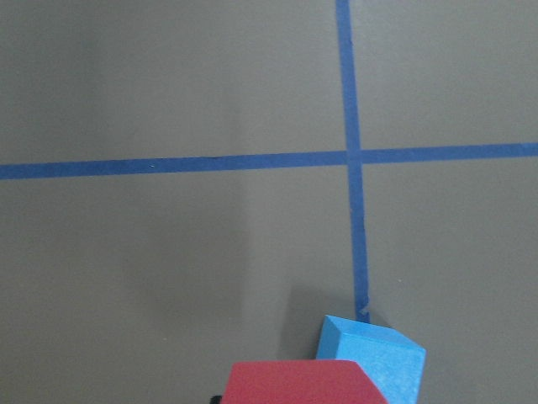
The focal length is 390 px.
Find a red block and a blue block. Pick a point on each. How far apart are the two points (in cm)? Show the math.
Red block: pixel (271, 382), depth ≈ 14.0 cm
Blue block: pixel (387, 355), depth ≈ 21.5 cm
Difference across the image ≈ 6.7 cm
Depth difference = 21.5 − 14.0 = 7.5 cm
Straight-line distance = √(difference across the image² + depth difference²) = √(6.7² + 7.5²) = 10.1 cm
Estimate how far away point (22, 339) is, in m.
0.251
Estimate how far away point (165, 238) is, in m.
0.261
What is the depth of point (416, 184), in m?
0.271
